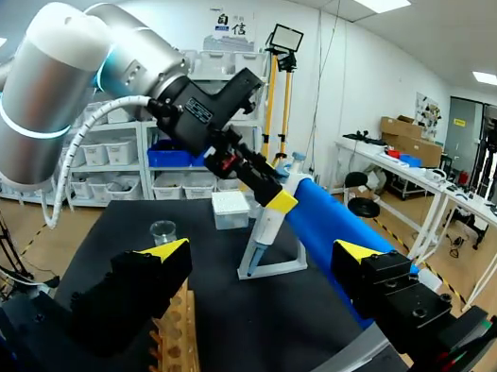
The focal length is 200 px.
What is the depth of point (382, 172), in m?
2.697
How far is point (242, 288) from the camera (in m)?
0.373
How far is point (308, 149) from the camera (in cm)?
266.4
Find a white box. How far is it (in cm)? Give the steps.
Position in the image: (231, 207)
Edge pixels: (213, 211), (248, 208)
Span in the image = sqrt((248 - 213)^2 + (211 - 208)^2) = 35 px
Physical span ≈ 10.2 cm
Depth = focal length * physical span / span in the image = 200 * 10.2 / 35 = 58.3 cm
